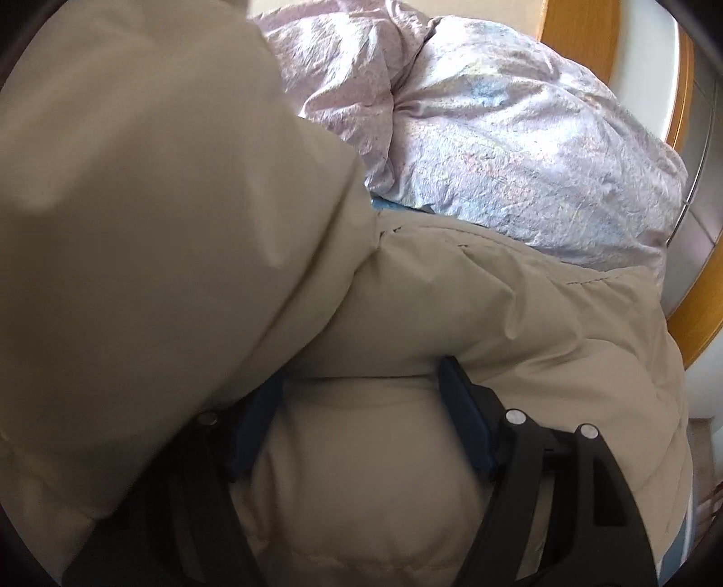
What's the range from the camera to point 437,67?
27.8 centimetres
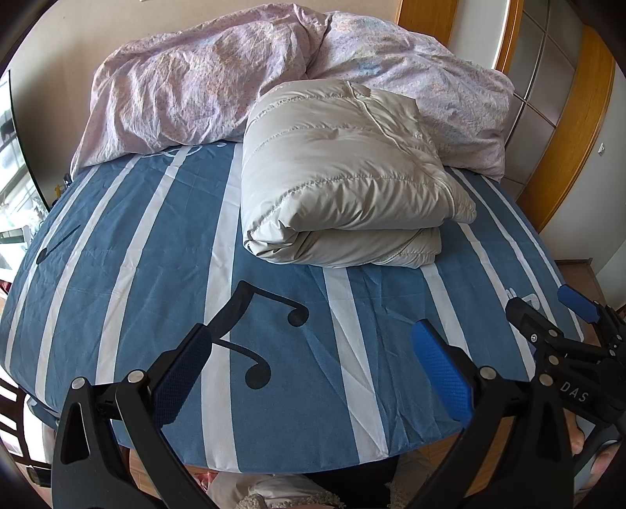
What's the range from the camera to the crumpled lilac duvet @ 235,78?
36.7 centimetres
